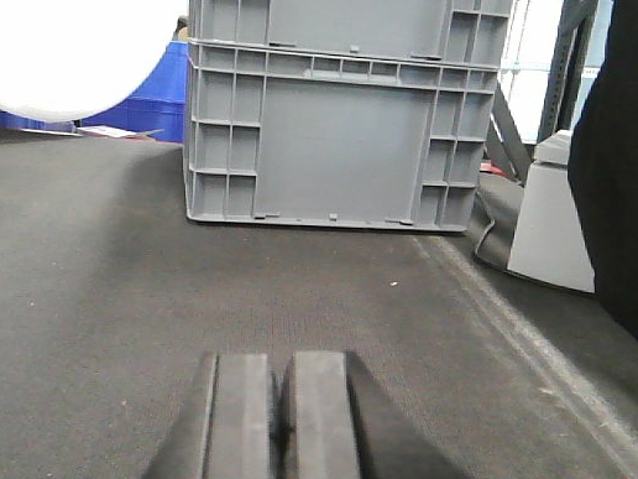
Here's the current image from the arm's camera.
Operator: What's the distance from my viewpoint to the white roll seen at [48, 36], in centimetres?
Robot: 120.4 centimetres.
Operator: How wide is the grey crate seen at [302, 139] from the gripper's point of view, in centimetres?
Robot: 22.9 centimetres.
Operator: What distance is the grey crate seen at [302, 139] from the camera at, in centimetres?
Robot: 82.5 centimetres.
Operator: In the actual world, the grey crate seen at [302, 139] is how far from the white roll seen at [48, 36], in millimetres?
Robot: 661 millimetres.
